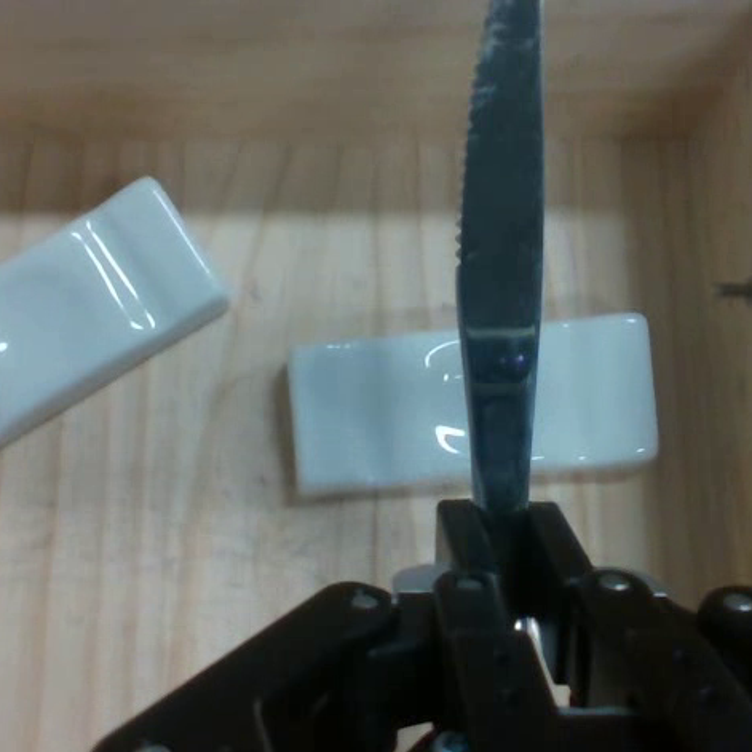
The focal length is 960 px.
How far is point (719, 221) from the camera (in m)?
0.299
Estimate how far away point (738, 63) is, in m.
0.281
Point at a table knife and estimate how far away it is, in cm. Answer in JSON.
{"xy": [500, 240], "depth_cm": 16.2}
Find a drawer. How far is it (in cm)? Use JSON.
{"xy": [67, 607], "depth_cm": 29.3}
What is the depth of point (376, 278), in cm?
31.9
